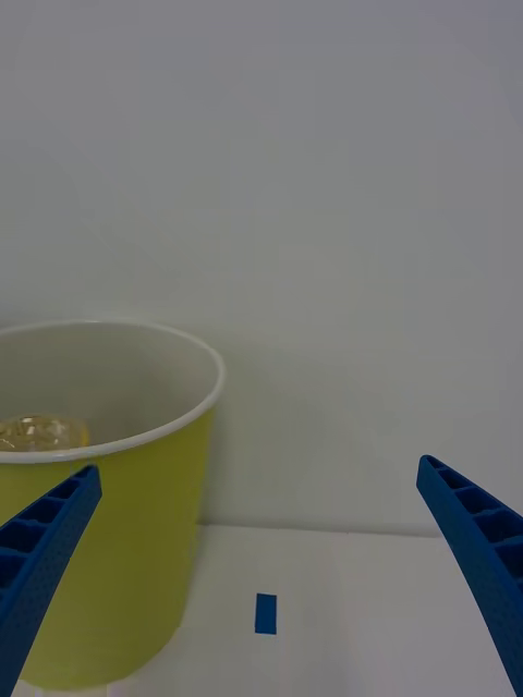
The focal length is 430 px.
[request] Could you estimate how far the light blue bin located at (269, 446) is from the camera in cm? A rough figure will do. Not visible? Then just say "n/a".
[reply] n/a
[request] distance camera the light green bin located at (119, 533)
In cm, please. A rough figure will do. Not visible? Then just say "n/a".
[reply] 26cm
